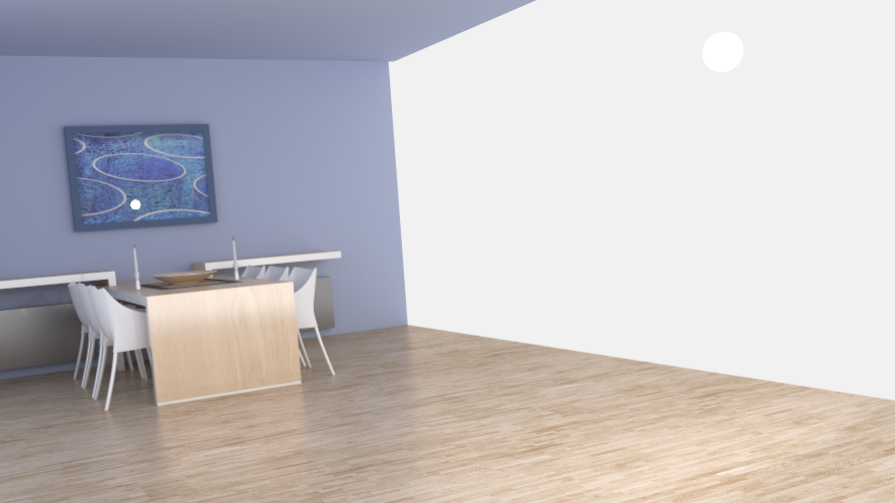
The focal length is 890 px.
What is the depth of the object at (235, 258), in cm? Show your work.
Opposite edges: (232, 236), (237, 280)
Physical size ≈ 34.9 cm
Apparent size = sqrt((237 - 232)^2 + (280 - 236)^2) = 44 px
Depth = focal length * physical size / apparent size = 890 * 34.9 / 44 = 705.9 cm
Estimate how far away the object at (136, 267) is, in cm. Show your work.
Opposite edges: (135, 245), (138, 289)
Physical size ≈ 32.8 cm
Apparent size = sqrt((138 - 135)^2 + (289 - 245)^2) = 44 px
Depth = focal length * physical size / apparent size = 890 * 32.8 / 44 = 663.5 cm
